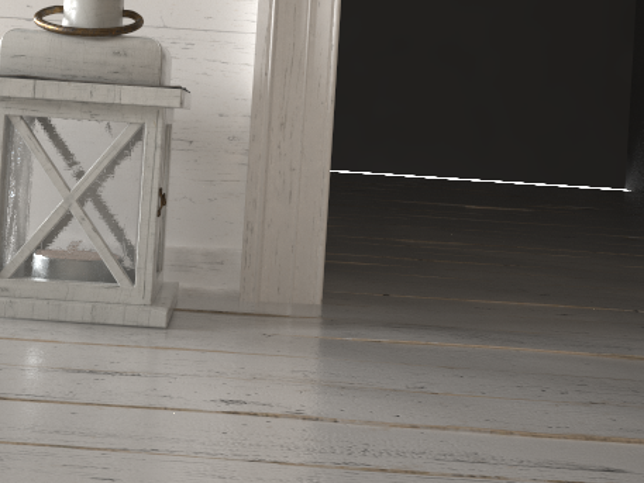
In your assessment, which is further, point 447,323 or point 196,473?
point 447,323

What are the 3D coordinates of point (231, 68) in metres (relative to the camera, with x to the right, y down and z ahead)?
(-0.15, -0.28, 2.00)

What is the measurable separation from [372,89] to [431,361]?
649 cm

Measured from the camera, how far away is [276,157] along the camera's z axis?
1.98 m

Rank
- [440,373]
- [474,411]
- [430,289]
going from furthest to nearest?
[430,289]
[440,373]
[474,411]

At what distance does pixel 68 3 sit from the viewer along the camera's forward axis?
5.72 feet

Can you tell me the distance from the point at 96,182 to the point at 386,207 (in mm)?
2915

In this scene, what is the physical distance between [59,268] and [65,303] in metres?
0.06

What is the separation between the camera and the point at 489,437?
48.5 inches

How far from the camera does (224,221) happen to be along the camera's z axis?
79.5 inches

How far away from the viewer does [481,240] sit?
345 centimetres

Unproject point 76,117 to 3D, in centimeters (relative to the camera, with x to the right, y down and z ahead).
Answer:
(-33, -17, 167)

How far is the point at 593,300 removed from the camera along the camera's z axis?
231 centimetres

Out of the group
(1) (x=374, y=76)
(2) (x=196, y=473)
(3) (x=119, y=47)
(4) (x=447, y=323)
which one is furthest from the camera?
(1) (x=374, y=76)

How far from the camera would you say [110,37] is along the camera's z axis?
5.51 ft

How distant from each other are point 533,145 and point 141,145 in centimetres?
658

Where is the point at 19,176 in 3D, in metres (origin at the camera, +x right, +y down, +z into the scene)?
(-0.42, -0.09, 1.70)

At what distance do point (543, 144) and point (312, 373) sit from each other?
6811 mm

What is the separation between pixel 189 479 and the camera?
3.33ft

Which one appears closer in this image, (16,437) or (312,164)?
(16,437)

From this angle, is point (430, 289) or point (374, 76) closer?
point (430, 289)

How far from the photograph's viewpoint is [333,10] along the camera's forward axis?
1972mm

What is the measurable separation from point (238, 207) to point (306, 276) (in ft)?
0.51
